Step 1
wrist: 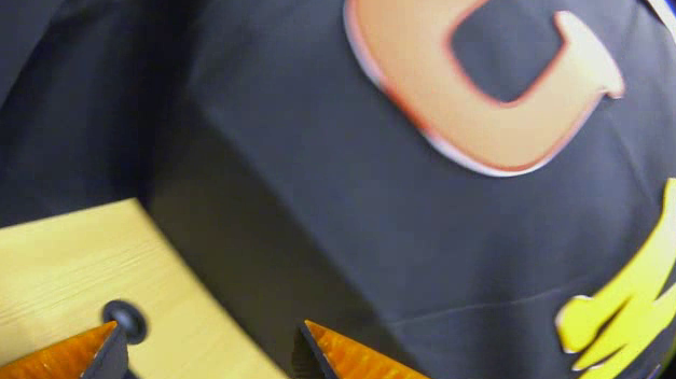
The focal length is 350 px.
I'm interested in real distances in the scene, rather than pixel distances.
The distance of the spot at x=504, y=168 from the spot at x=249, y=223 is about 26.3 cm.
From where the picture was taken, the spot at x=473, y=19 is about 25.9 cm away.
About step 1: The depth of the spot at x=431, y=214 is 31.3 cm.
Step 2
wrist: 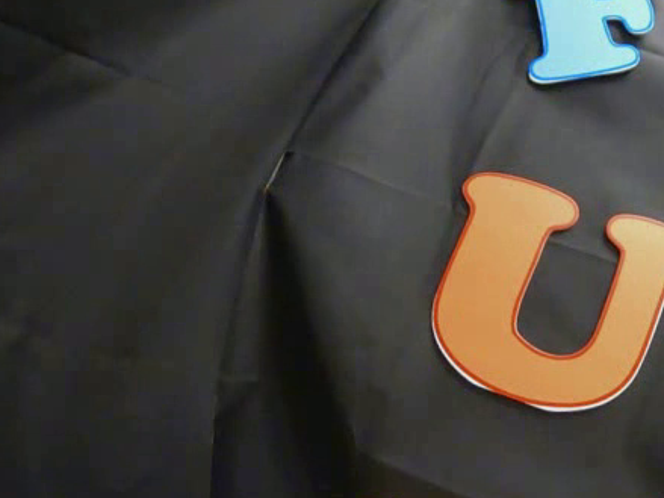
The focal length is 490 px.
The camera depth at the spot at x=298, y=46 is 63.6 cm.
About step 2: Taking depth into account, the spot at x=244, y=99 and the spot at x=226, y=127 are 4.8 cm apart.
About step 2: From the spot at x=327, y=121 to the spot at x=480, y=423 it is 48.7 cm.
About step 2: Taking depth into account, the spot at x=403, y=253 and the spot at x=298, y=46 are 36.6 cm apart.
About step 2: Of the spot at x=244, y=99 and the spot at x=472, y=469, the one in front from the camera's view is the spot at x=472, y=469.
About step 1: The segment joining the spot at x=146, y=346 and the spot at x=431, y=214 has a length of 30.6 cm.
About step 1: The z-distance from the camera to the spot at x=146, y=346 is 26.5 cm.
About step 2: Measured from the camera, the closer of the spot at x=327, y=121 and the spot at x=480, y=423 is the spot at x=480, y=423.
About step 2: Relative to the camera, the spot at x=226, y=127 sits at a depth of 60.8 cm.
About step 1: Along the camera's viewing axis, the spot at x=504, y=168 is 29.3 cm out.
